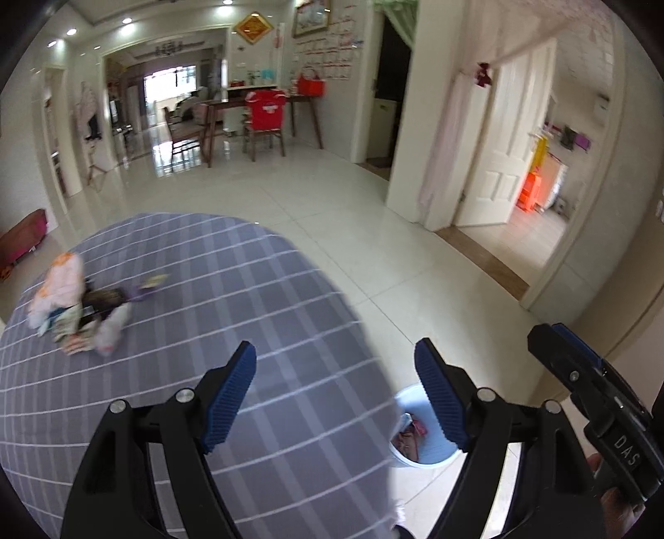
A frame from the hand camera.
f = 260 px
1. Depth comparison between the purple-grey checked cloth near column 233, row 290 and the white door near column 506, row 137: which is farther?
white door
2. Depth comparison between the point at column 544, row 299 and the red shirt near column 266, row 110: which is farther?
red shirt near column 266, row 110
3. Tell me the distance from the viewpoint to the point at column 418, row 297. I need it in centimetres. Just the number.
122.1
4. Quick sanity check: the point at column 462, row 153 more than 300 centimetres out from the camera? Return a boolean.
false
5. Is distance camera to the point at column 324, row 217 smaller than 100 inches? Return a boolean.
true
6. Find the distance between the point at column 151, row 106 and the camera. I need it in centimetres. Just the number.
306.1
